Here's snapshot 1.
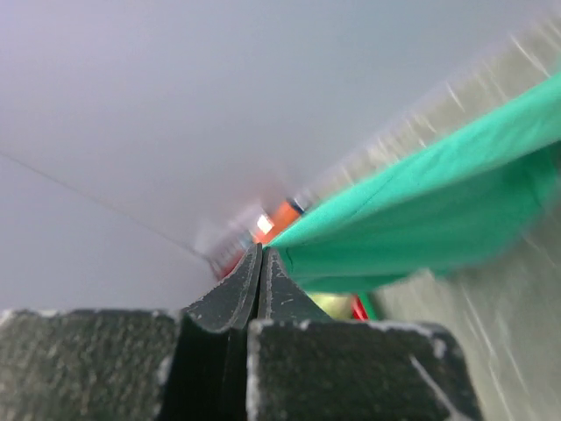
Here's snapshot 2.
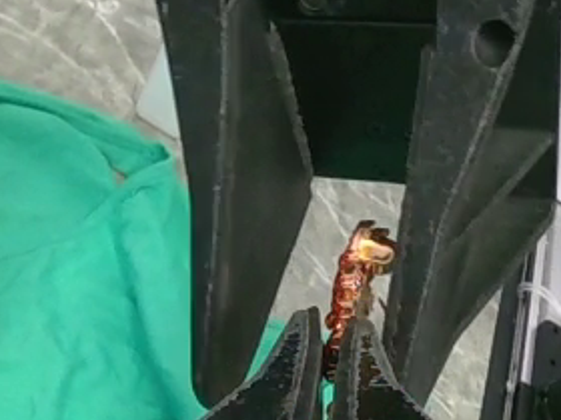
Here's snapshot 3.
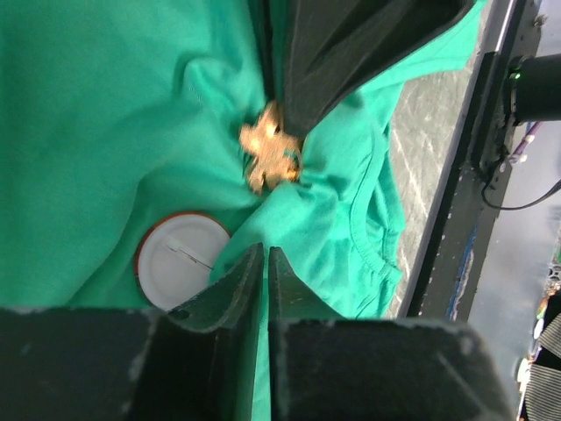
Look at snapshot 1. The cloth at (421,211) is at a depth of 212 mm.
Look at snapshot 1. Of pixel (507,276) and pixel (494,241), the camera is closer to pixel (494,241).
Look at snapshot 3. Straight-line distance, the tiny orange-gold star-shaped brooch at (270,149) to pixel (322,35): 56 mm.
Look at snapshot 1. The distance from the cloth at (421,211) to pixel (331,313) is 384 mm.
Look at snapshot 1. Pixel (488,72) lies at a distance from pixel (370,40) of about 280 mm.
